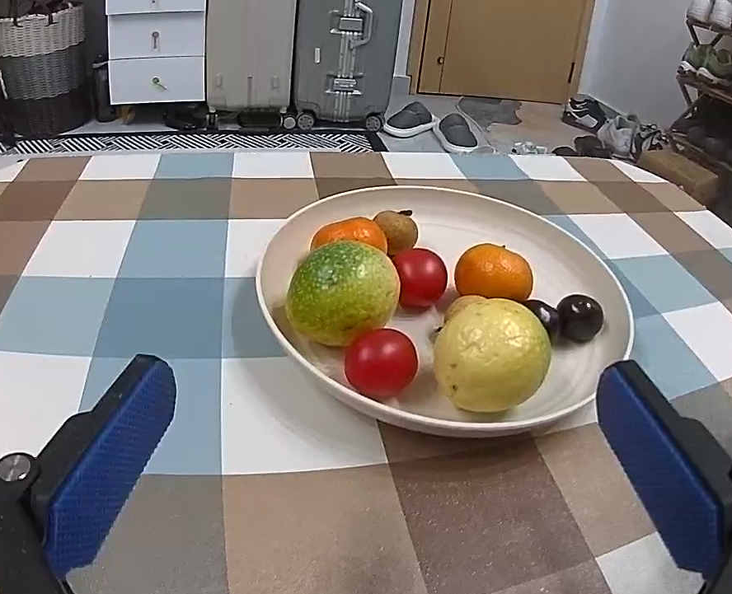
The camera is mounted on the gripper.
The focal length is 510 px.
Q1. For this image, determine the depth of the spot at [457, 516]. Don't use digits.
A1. two hundred millimetres

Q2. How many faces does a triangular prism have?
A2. A triangular prism has five faces.

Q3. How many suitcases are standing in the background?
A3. There are two suitcases in the background.

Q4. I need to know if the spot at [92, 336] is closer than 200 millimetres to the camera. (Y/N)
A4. N

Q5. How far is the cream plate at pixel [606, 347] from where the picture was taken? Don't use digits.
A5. two hundred fifty-nine millimetres

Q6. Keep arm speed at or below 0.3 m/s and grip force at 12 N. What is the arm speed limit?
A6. The arm speed limit is 0.3 m/s.

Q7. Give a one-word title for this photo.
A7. Fruit

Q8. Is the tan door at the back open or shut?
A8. It is shut.

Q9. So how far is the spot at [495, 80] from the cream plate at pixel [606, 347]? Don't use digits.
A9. two thousand four hundred fifty millimetres

